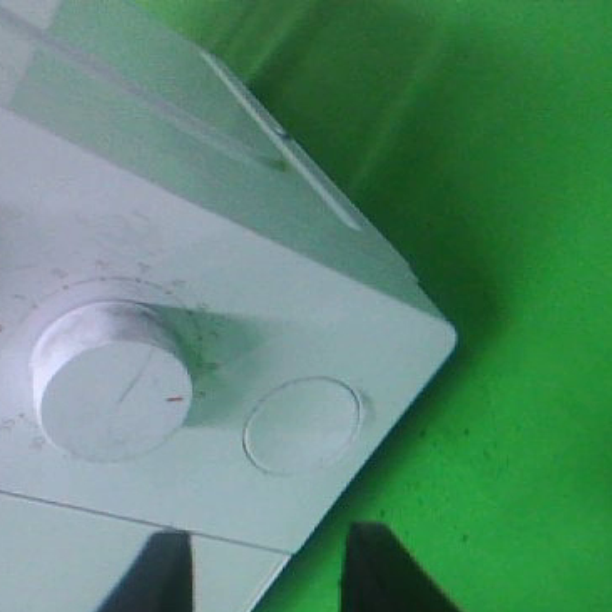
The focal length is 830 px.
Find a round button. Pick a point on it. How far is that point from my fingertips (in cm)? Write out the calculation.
Where the fingertips would meet: pixel (258, 587), depth: about 12.0 cm
Round button: pixel (301, 427), depth: about 23.3 cm
Forward = object depth - fingertip depth = 23.3 - 12.0 = 11.3 cm
Right of the fingertips: about 1.2 cm
Down from the fingertips: about -1.5 cm
Total distance = sqrt(forward^2 + right^2 + down^2) = sqrt(11.3^2 + 1.2^2 + (-1.5)^2) = 11.5 cm
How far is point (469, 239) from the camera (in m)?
0.269
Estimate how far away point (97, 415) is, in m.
0.195
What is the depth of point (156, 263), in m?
0.193
